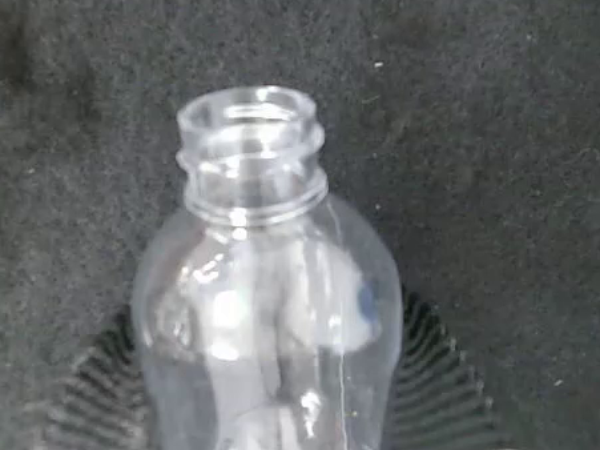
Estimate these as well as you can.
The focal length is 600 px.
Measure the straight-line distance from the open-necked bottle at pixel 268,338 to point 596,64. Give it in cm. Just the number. 9.2
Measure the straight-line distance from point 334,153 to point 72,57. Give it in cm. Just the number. 5.9
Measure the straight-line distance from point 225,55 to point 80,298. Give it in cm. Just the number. 6.4
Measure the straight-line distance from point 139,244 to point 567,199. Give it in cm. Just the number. 9.7
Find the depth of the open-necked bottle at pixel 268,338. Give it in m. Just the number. 0.095
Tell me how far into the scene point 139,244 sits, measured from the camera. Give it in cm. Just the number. 13.6
